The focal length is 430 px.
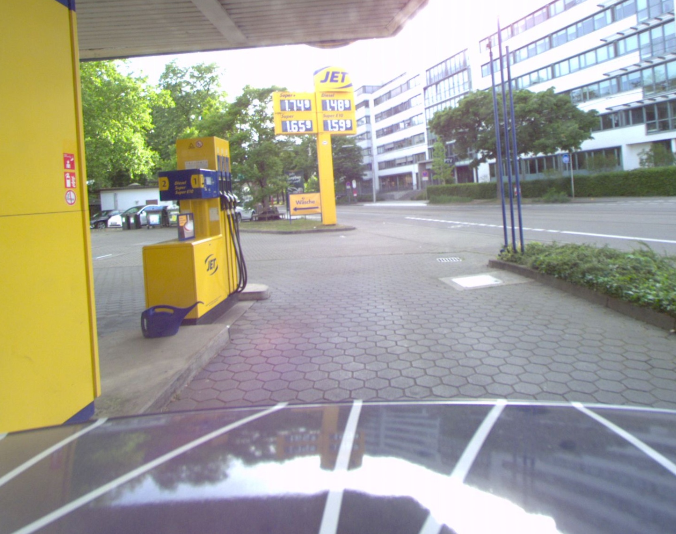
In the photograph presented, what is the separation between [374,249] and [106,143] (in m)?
29.8

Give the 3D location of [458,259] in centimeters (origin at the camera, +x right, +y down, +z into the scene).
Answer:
(303, -19, 1055)

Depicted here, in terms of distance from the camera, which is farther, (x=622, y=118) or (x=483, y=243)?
(x=622, y=118)

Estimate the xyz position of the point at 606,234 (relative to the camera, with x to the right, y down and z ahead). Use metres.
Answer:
(8.60, -1.04, 13.16)

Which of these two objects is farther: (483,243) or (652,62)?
(652,62)

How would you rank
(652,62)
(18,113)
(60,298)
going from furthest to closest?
(652,62)
(60,298)
(18,113)

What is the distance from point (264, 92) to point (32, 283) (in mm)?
25025

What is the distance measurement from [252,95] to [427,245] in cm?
1708

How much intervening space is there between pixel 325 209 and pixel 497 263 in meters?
12.4

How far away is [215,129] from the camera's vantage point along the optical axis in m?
25.7

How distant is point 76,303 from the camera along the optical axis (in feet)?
9.14

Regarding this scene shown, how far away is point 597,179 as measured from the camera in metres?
29.2

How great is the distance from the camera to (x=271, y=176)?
2419 cm

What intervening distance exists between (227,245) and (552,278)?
15.8 feet

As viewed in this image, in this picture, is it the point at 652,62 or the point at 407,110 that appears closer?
the point at 652,62

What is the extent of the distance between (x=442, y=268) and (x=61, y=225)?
7967mm

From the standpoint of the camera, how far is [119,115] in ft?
119

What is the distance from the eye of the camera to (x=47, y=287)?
2.62 metres

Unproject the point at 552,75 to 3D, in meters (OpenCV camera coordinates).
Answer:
(22.07, -19.29, 39.71)

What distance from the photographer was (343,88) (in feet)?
65.0

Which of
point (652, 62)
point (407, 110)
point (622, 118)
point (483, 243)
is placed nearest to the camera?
point (483, 243)

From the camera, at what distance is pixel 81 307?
9.63ft

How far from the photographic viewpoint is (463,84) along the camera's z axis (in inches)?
2051
